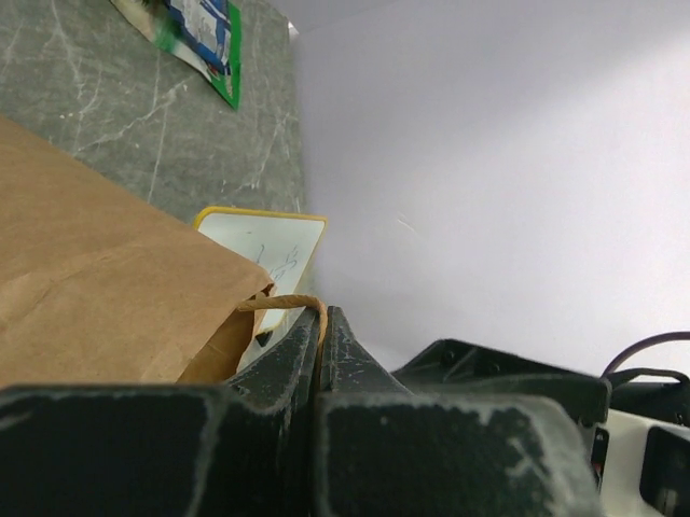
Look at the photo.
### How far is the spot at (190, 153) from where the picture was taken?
around 0.611 meters

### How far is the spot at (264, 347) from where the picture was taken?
around 0.729 meters

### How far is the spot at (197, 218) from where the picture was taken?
around 0.430 meters

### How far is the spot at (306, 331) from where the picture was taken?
around 0.112 meters

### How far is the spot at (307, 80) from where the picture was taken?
around 0.962 meters

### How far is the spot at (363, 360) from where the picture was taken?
around 0.092 meters

